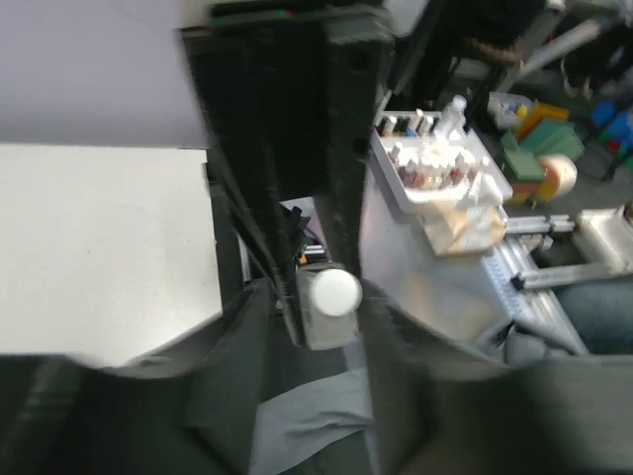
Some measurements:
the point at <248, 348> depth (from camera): 97 mm
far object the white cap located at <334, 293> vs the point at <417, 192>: the point at <417, 192>
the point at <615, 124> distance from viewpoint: 2698 mm
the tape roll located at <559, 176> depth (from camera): 2006 mm
